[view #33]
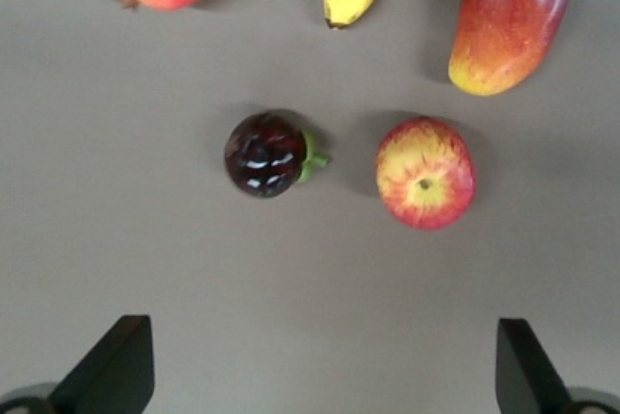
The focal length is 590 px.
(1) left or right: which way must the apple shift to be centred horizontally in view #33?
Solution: left
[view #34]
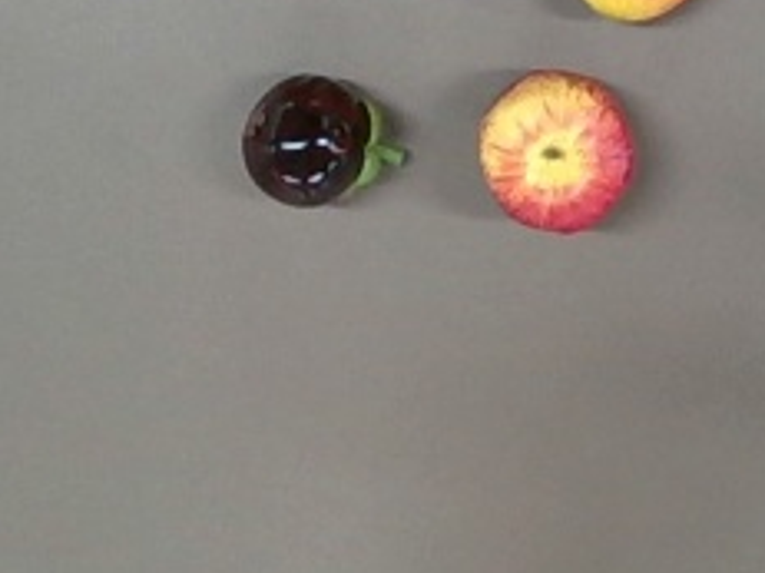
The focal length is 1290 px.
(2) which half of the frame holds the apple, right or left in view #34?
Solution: right
